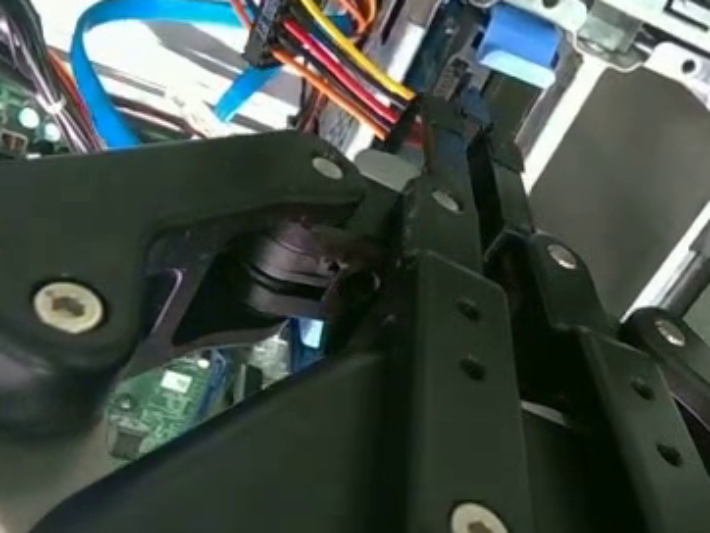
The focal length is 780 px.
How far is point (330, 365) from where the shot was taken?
0.285ft

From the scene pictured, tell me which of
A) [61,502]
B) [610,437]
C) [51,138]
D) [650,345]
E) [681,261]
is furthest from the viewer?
[51,138]

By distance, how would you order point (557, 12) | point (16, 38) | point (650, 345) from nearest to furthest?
point (650, 345) < point (557, 12) < point (16, 38)

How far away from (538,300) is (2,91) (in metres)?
0.271

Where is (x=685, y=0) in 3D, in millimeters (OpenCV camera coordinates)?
(64, -52, 144)

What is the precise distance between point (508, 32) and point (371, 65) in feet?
0.098

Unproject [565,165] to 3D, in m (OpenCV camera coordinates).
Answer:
(0.082, -0.039, 0.297)

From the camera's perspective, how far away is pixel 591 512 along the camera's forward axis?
8.3 centimetres

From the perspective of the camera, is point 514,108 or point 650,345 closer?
point 650,345

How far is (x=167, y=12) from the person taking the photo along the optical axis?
0.195 m

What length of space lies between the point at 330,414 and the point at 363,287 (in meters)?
0.038

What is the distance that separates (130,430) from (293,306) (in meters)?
0.337

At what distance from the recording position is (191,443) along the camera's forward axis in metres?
0.071

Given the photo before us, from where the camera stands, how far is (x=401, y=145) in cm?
14.6

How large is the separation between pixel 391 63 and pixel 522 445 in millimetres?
117

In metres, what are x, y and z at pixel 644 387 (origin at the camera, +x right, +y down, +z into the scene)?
(0.035, 0.015, 0.095)

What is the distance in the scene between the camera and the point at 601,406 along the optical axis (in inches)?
3.53

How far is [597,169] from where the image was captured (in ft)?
0.883

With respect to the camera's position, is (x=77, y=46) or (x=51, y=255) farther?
(x=77, y=46)

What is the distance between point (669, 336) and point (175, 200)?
0.076 metres

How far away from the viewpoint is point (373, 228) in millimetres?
114

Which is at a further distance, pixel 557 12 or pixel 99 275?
pixel 557 12

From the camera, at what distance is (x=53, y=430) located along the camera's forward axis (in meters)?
0.072
